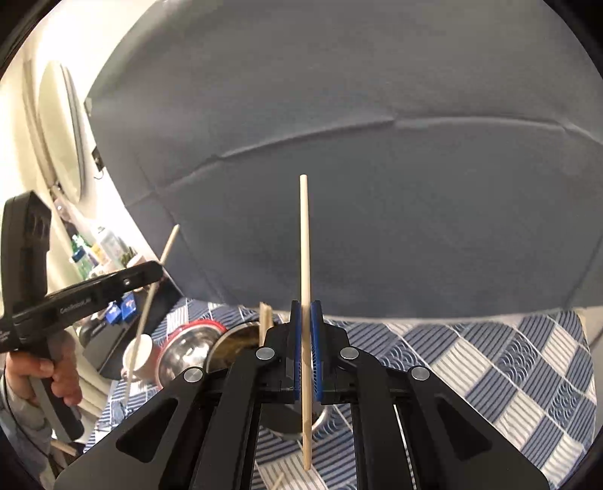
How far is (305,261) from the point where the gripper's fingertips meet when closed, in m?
0.033

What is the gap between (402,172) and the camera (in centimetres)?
21.0

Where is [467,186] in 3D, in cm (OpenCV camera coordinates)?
(17.2, -6.7, 18.8)

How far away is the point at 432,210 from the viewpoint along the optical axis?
0.728ft

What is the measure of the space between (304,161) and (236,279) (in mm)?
286

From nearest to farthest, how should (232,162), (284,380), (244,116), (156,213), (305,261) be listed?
(284,380)
(305,261)
(244,116)
(232,162)
(156,213)

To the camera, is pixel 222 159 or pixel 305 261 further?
pixel 222 159

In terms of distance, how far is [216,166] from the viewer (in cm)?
28.1

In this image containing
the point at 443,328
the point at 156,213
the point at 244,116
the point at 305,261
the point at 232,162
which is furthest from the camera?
the point at 156,213

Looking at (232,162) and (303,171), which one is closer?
(303,171)

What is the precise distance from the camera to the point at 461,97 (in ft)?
0.452

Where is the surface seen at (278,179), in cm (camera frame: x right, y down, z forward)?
(-2.7, -8.5, 26.5)

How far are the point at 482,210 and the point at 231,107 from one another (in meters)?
0.306

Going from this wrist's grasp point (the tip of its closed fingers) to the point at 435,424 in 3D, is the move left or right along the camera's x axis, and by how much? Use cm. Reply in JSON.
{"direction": "right", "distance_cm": 3.4}

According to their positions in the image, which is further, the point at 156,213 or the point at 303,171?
the point at 156,213

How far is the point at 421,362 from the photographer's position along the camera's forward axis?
29.1 cm

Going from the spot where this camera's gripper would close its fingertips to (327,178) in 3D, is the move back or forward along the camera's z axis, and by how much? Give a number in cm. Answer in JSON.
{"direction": "forward", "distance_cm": 11.6}

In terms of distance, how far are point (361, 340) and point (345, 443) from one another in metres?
0.175

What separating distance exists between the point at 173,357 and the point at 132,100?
0.487 meters

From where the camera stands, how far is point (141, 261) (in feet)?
1.715

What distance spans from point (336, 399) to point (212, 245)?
1.242 feet

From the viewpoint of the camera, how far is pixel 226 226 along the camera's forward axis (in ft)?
1.151

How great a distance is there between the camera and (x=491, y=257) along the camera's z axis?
0.223 m

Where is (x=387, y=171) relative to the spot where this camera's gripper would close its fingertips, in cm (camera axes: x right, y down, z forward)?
(8.8, -11.7, 8.6)

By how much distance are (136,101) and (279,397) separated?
1.420 feet

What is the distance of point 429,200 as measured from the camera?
0.217 meters

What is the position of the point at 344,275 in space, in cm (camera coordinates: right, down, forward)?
(6.4, 3.5, 33.2)
